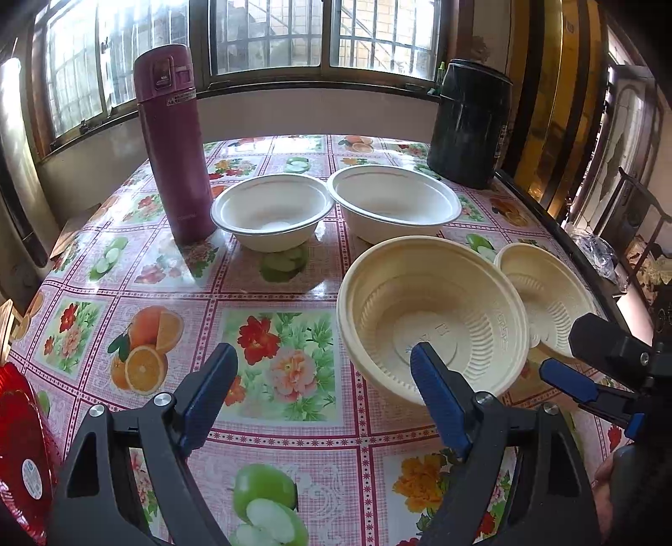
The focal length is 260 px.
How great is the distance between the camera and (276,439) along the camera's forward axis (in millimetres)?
143

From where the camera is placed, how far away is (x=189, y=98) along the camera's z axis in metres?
0.182

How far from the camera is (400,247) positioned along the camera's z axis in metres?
0.207

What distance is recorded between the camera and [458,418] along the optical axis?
0.066 metres

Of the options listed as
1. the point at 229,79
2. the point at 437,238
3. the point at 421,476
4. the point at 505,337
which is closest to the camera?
the point at 421,476

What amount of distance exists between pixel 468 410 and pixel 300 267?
207 mm

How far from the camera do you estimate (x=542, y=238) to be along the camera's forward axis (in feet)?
1.042

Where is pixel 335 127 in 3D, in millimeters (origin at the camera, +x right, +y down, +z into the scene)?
(59, -700, 1089)

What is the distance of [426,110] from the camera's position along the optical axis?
1025mm

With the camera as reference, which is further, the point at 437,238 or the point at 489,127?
the point at 489,127

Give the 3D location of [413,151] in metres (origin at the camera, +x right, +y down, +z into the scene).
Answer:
(0.208, -0.284, 0.521)

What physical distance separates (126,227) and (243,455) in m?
0.362

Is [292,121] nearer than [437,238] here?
No

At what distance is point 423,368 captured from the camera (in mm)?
97

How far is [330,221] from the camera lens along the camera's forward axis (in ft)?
1.020

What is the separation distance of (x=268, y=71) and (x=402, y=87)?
2.228ft

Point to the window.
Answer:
(269, 33)

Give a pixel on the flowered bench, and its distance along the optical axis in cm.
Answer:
(176, 294), 22.6 cm

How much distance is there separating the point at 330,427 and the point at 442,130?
1.666 feet
